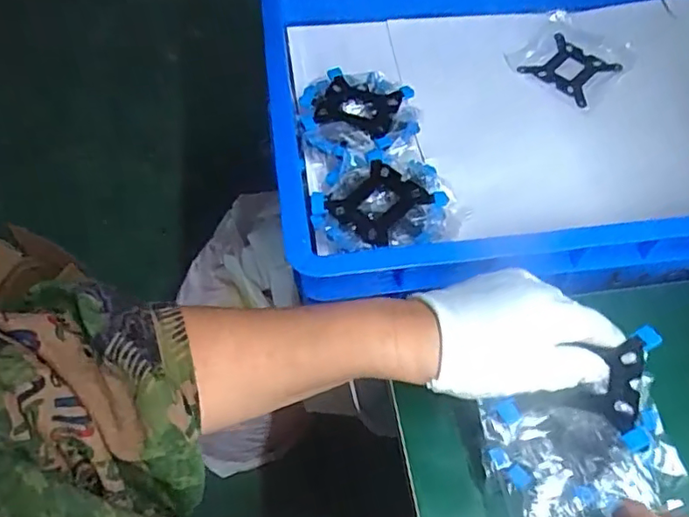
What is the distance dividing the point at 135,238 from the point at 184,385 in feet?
6.580

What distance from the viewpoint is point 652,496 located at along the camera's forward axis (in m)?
0.351

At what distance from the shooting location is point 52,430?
0.319 meters

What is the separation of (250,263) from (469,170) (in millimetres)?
394

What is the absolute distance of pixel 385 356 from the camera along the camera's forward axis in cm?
35.0

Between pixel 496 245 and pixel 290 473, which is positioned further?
pixel 290 473

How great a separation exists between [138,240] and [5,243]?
1.091 metres

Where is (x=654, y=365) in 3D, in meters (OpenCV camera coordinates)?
(0.229, 0.079, 0.413)

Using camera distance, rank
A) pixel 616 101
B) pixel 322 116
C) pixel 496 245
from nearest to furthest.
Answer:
1. pixel 496 245
2. pixel 322 116
3. pixel 616 101

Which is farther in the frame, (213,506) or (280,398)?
(213,506)

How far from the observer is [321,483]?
1.145 meters

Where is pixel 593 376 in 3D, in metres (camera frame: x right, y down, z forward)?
(0.158, 0.075, 0.357)

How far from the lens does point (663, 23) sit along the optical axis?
67.1cm

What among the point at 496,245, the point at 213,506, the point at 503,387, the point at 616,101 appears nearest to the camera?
the point at 503,387

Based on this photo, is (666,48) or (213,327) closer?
(213,327)

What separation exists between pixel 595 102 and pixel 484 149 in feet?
0.474

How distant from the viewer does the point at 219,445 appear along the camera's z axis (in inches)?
42.62

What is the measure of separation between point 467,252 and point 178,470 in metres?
0.247

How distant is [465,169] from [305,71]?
246 mm

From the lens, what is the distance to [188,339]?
1.224 feet

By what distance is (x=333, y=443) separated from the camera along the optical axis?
3.728ft

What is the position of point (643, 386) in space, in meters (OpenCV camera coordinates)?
(0.211, 0.090, 0.395)

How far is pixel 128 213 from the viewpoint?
7.222 ft
